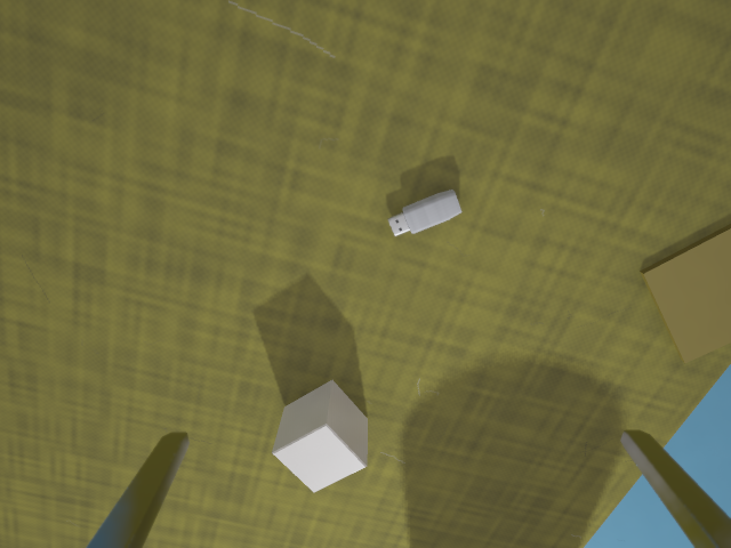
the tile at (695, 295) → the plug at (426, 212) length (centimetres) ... 12.6
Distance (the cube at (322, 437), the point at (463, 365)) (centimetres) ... 7.5
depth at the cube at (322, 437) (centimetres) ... 18.5
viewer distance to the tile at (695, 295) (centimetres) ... 18.4
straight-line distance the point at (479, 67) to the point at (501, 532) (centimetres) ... 25.7
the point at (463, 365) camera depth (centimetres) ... 20.5
